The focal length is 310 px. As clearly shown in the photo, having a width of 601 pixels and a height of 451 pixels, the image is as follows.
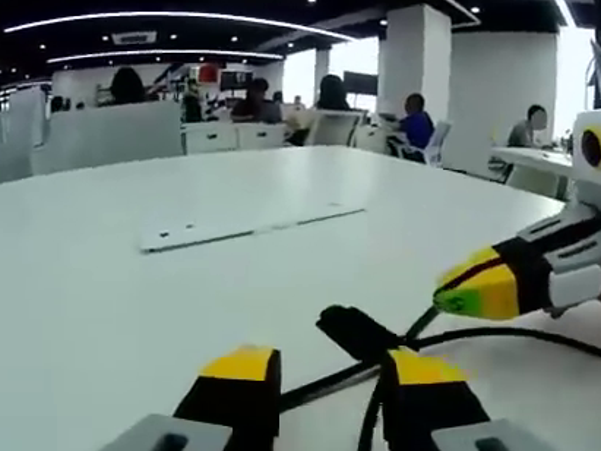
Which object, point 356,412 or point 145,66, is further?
point 145,66

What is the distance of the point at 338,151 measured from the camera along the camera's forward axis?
3.254 ft

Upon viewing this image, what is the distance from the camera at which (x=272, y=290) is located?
242 mm

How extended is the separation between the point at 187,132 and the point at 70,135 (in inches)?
53.82

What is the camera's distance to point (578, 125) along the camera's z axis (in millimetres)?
126

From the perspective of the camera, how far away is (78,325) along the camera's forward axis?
17.5cm

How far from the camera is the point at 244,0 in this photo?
157.77 inches

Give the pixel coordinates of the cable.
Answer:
(595, 355)

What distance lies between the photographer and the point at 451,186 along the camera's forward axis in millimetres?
579

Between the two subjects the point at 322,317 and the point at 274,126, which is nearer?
the point at 322,317

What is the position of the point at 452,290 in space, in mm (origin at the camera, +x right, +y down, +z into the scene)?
(85, 38, 156)

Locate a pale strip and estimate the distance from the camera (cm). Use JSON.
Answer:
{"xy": [252, 226], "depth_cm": 36.2}

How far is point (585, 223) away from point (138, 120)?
3.410 ft

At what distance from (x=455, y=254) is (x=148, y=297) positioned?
297mm

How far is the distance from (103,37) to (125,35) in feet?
1.695

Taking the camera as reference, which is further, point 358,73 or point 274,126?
point 358,73

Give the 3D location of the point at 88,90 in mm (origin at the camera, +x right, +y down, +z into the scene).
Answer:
(-4897, -2901, 5260)

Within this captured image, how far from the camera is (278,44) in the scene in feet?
19.233

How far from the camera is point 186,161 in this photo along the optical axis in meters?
0.771
